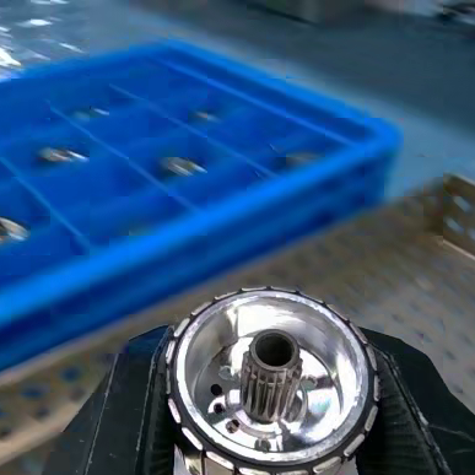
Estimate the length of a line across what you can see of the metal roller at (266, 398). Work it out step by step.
Physical size ≈ 3.1 cm
Edge pixels: (170, 403), (375, 394)
Size in the image = sqrt((375 - 170)^2 + (403 - 394)^2) = 205 px
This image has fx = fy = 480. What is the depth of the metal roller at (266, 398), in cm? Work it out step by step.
Distance from the camera = focal length * physical size / size in the image = 480 * 3.1 / 205 = 7.3 cm
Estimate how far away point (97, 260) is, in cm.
17.7
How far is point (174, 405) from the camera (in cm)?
7.4
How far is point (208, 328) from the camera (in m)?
0.082
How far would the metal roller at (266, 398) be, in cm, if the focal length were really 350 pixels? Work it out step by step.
Distance from the camera = focal length * physical size / size in the image = 350 * 3.1 / 205 = 5.3 cm
